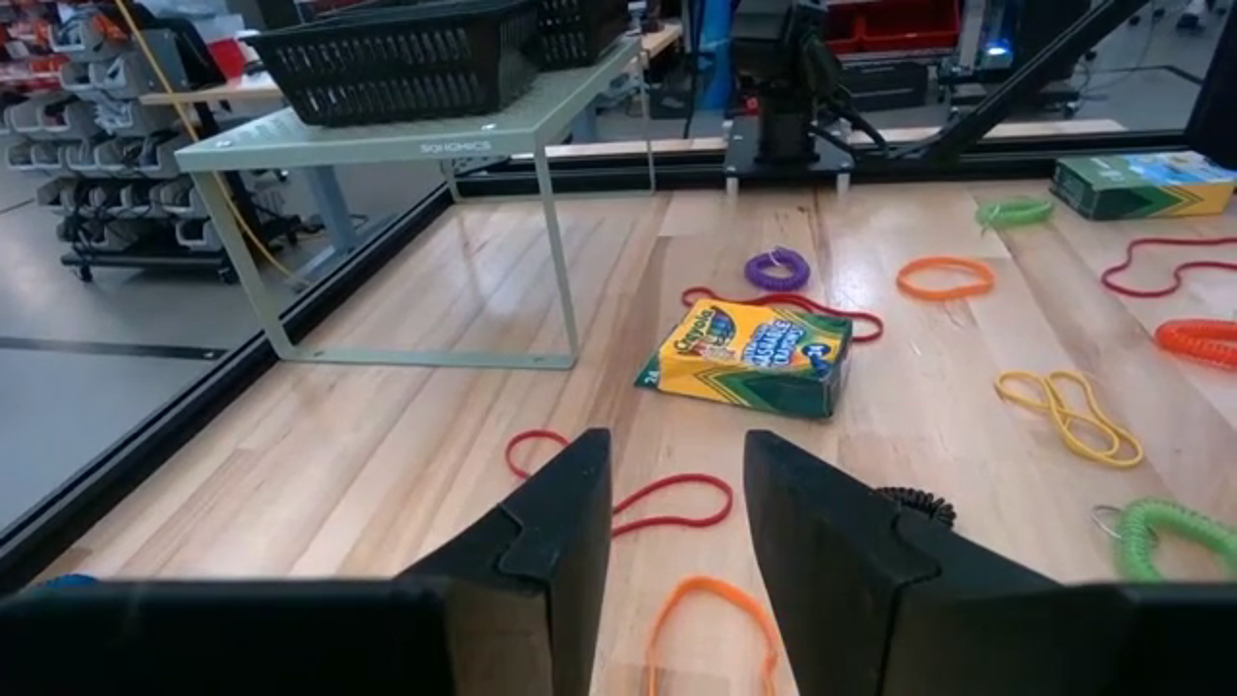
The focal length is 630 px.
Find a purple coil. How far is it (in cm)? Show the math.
Pixel: (783, 258)
Opposite edges: (745, 269), (808, 269)
Size in the image = 808 - 745 = 63 px
Actual size ≈ 4.7 cm
Depth = focal length · actual size / size in the image = 630 · 4.7 / 63 = 47.0 cm
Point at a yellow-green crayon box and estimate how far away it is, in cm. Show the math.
Pixel: (748, 356)
Opposite edges: (664, 342), (845, 371)
Size in the image = √((845 - 664)² + (371 - 342)²) = 183 px
Actual size ≈ 10.3 cm
Depth = focal length · actual size / size in the image = 630 · 10.3 / 183 = 35.5 cm
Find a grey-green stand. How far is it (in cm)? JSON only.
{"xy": [273, 144], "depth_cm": 36.1}
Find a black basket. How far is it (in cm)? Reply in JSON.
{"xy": [435, 58], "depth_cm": 33.9}
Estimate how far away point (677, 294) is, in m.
0.473
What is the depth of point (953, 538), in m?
0.067
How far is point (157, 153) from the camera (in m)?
2.267
